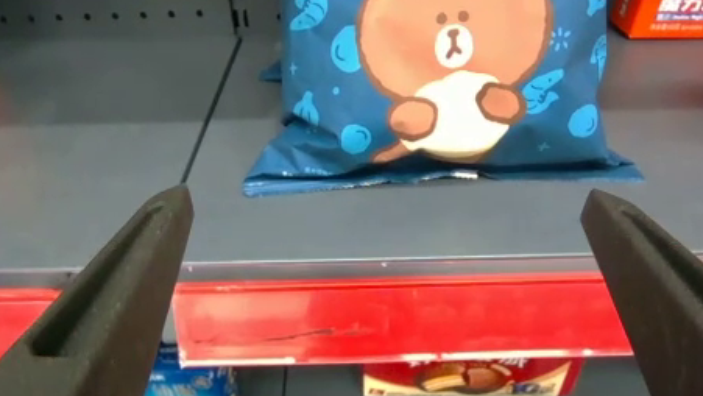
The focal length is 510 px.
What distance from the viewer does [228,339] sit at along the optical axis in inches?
9.41

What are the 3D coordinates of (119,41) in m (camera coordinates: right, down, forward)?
(-0.209, -0.141, 0.463)

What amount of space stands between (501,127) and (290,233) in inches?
5.01

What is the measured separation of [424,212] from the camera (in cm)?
26.1

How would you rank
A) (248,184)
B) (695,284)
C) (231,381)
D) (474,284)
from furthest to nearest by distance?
(231,381)
(248,184)
(474,284)
(695,284)

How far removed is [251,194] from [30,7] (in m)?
0.333

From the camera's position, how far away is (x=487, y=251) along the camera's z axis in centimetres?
23.6

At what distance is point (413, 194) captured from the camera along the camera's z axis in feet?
0.899

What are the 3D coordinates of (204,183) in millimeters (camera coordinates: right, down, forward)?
(-83, -8, 289)

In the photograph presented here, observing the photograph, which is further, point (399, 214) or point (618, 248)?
point (399, 214)

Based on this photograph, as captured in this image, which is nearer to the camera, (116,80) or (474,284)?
(474,284)

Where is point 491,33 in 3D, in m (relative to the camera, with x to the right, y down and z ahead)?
(0.073, -0.085, 0.266)

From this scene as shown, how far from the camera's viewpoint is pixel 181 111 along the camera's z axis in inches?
14.09

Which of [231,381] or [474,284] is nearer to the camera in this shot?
[474,284]

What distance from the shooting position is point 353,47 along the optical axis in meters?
0.259

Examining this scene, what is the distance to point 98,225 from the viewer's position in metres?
0.261

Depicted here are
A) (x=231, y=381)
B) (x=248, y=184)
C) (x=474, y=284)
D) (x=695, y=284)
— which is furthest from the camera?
(x=231, y=381)

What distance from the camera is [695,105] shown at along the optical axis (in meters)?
0.340

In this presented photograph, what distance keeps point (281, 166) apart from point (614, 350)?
192 millimetres

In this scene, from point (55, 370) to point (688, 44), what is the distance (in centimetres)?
49.9

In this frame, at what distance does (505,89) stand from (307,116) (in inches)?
4.18

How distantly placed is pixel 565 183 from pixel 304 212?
14.2 centimetres

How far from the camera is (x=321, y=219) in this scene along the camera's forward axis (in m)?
0.260
